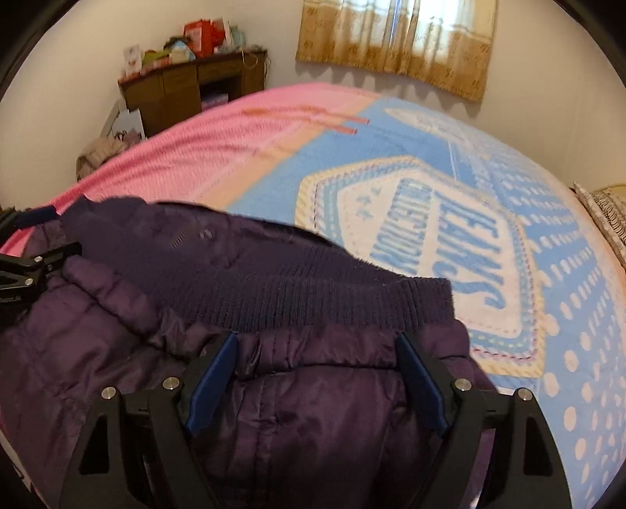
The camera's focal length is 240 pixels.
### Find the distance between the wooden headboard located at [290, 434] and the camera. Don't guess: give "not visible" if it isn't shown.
not visible

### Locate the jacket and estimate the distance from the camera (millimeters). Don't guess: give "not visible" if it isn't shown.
[293, 423], 88 mm

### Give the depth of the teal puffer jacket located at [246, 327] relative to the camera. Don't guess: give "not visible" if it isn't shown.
not visible

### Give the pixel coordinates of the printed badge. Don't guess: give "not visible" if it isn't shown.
[430, 243]

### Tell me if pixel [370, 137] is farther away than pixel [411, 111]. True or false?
False

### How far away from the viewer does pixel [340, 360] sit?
109 mm

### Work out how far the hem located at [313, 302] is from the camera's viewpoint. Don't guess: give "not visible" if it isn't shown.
131 mm

